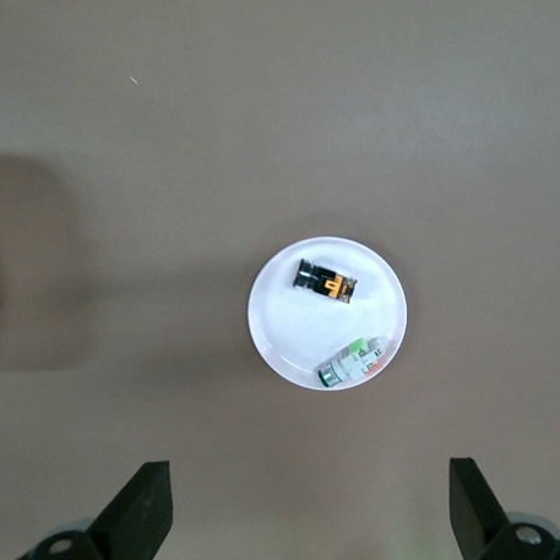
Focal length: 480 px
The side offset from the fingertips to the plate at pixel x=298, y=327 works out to 3.7 centimetres left.
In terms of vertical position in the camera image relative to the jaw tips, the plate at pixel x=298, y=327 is further up.
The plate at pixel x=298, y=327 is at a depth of 57.5 centimetres.
